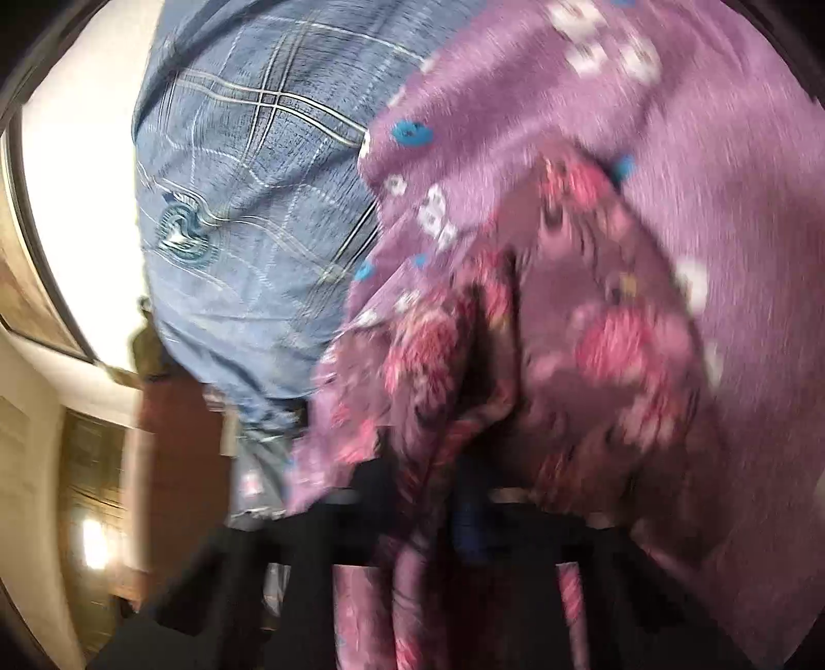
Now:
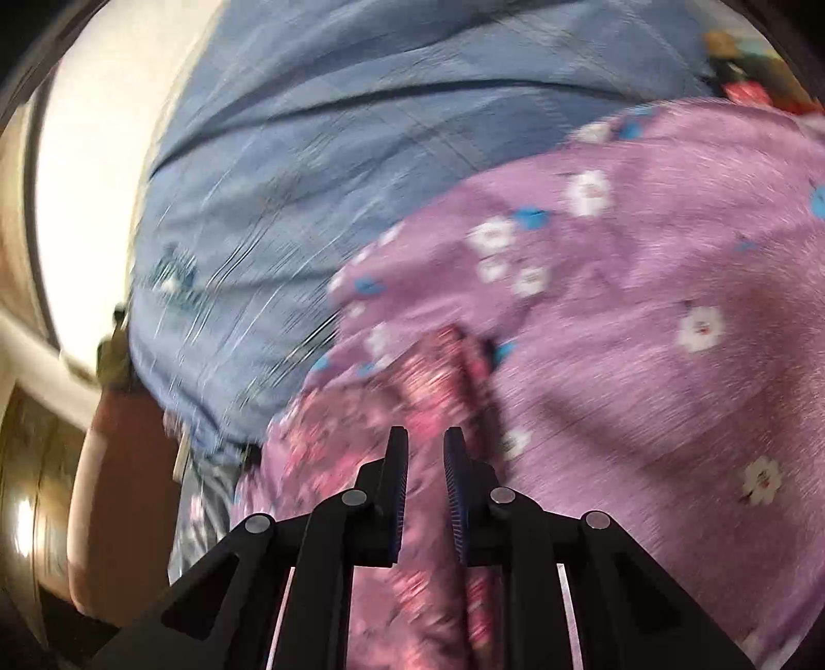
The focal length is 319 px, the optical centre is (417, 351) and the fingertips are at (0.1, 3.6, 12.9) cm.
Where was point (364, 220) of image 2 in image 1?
[390, 72]
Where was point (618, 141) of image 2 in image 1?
out of view
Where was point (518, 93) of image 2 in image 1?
out of view
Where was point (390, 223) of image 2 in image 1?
[425, 57]
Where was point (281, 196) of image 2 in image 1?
[277, 81]
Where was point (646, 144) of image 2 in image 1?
out of view
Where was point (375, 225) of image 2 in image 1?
[404, 73]
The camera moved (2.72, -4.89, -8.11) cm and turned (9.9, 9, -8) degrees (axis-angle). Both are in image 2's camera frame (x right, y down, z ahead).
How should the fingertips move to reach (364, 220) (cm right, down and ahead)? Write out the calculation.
In image 1: (390, 72)
Lens distortion: too large to triangulate
Depth ≈ 26.3 cm
Right of the camera ≈ -4.7 cm
Down from the camera ≈ -11.6 cm
Offset = (right, down, depth) − fingertips = (-4.7, -11.6, 26.3) − (0.1, 3.6, 12.9) = (-4.8, -15.2, 13.4) cm
Between the fingers? no
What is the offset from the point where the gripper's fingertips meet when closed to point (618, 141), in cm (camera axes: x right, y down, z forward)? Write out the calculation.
In image 1: out of view, so can't triangulate
Depth ≈ 12.1 cm
Right of the camera ≈ 11.1 cm
Down from the camera ≈ -11.6 cm
Offset = (right, down, depth) − fingertips = (11.1, -11.6, 12.1) − (0.1, 3.6, 12.9) = (11.0, -15.2, -0.8) cm
Between the fingers? no
